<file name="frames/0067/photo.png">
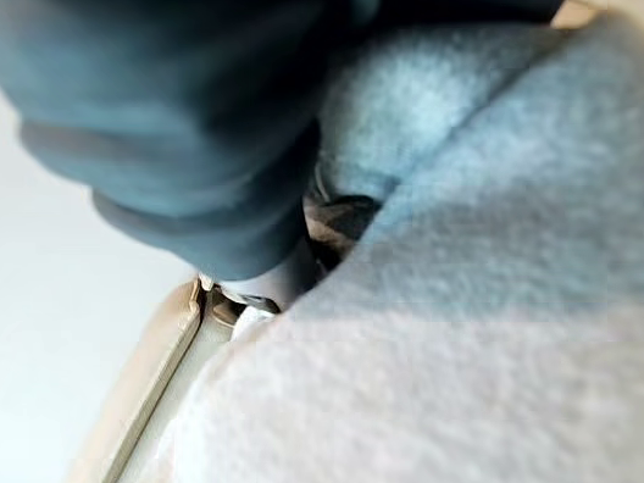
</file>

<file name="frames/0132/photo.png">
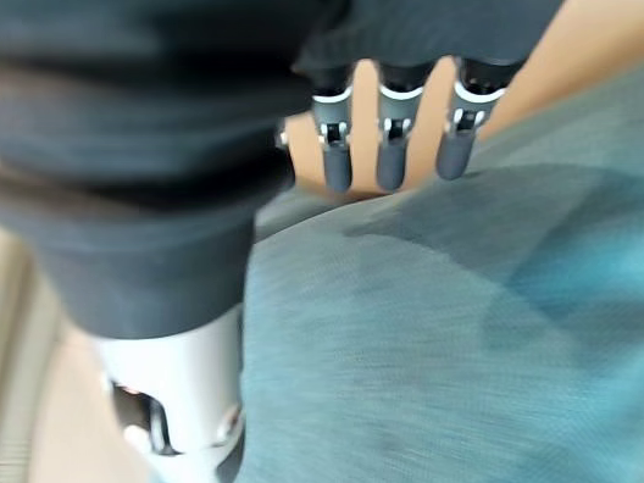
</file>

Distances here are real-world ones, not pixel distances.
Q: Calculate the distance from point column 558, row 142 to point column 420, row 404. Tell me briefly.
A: Just about 13.7 cm.
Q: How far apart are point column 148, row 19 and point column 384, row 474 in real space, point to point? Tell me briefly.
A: I get 17.3 cm.
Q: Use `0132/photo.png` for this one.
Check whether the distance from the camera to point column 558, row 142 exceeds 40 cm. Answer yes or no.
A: No.
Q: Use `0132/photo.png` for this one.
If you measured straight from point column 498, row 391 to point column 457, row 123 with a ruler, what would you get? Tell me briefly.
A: Looks like 10.8 cm.
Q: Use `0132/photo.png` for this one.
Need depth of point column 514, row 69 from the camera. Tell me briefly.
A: Depth: 9.9 cm.
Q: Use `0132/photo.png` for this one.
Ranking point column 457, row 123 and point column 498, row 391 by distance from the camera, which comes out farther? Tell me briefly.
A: Point column 498, row 391, it's more distant.
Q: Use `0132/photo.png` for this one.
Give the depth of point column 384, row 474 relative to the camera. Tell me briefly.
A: I'd estimate 15.6 cm.
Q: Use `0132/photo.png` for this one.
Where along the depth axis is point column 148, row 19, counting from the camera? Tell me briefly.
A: Close to 3.9 cm.
